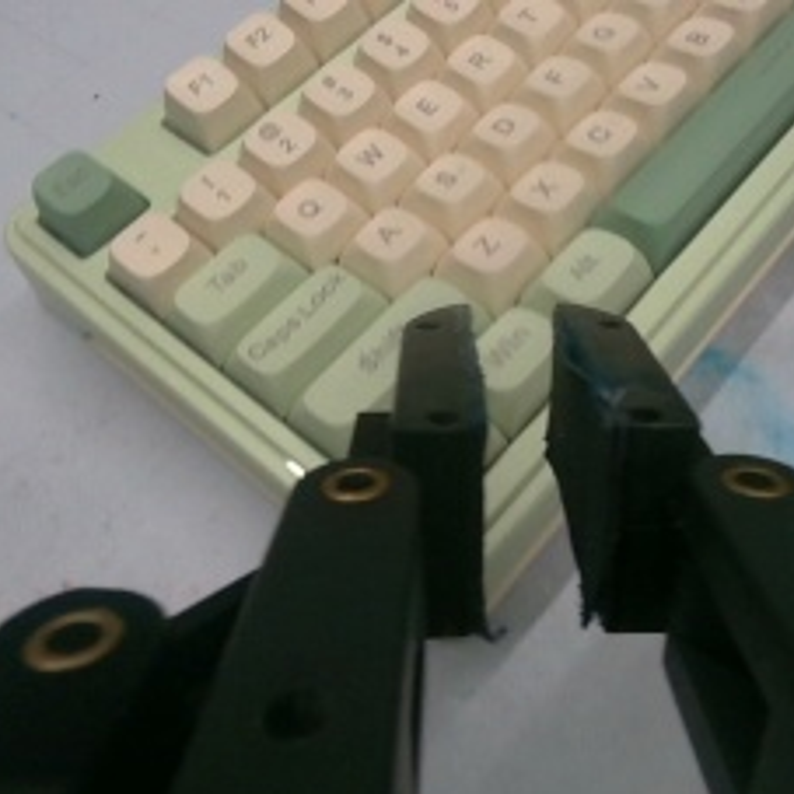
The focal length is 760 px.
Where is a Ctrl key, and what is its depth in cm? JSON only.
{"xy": [89, 201], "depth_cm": 16.4}
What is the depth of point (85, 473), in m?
0.174
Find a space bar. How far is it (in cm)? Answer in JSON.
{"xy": [655, 215], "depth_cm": 15.1}
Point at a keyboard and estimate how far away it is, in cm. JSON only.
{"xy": [505, 159], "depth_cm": 16.4}
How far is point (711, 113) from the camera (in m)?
0.165
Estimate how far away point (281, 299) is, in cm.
15.6
